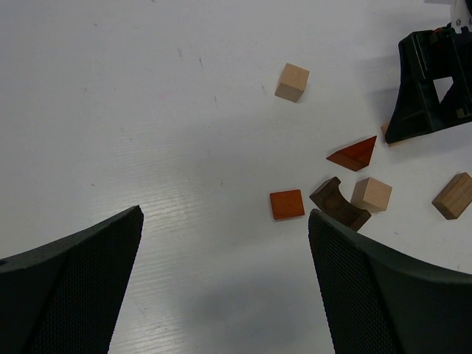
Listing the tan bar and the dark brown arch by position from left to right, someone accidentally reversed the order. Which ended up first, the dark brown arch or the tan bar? The tan bar.
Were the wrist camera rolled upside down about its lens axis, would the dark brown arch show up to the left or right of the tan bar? Right.
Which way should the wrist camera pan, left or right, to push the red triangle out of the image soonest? Left.
